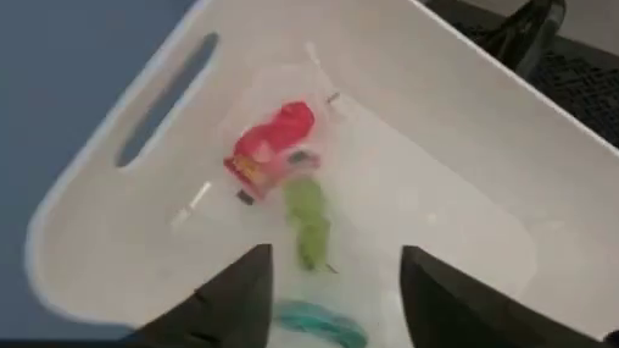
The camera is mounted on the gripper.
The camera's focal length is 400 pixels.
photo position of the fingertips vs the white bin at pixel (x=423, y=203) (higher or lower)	lower
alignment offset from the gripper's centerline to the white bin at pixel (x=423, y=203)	0.052 metres to the right; 0.022 metres down
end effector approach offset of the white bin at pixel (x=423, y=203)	0.095 metres
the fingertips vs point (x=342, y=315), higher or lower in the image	higher
